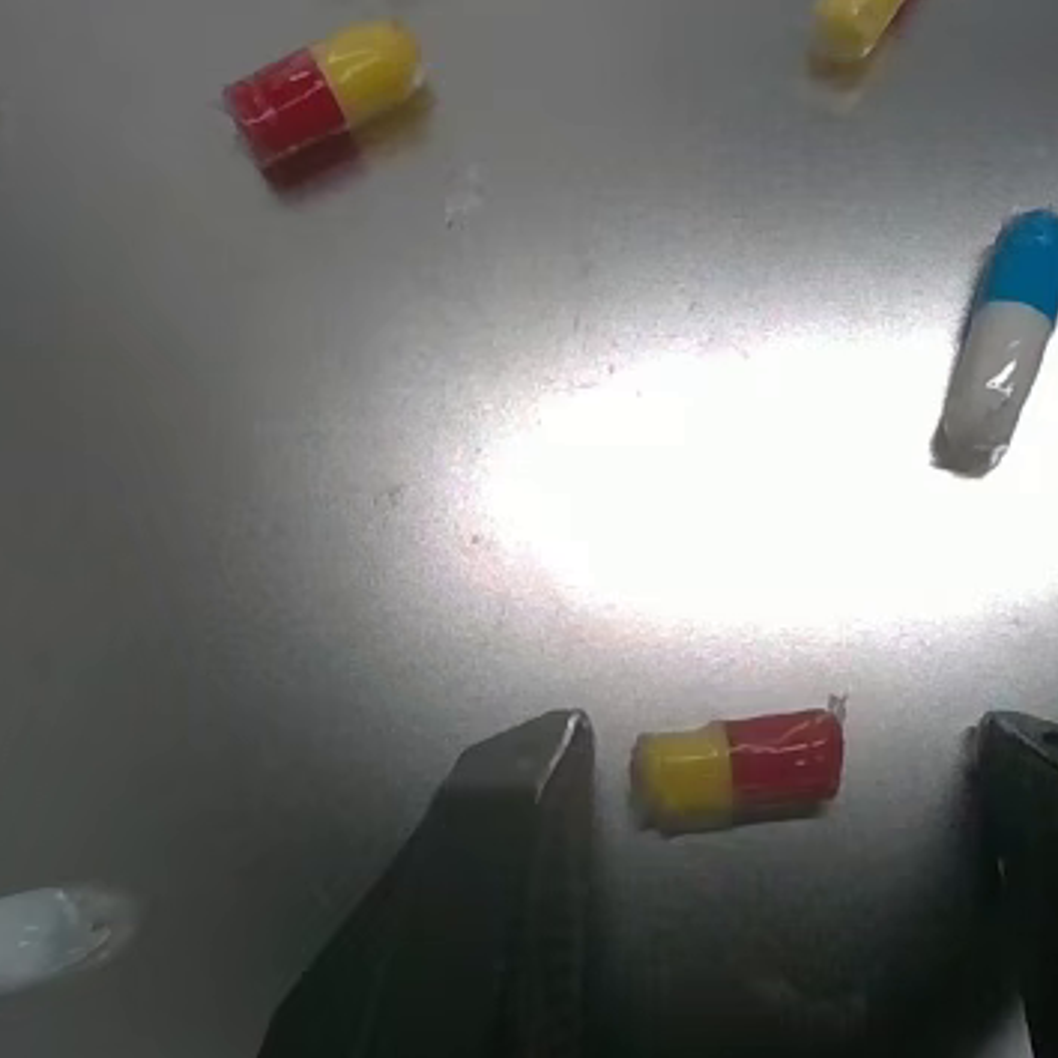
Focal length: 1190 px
[request] What's the span of the blue-white capsule located at 1026,279 along its longest direction? [centimeters] Number only.
[reply] 2.4
[request] What's the distance from my viewpoint to the blue-white capsule located at 1026,279? [centimeters] Number only.
[reply] 10.4
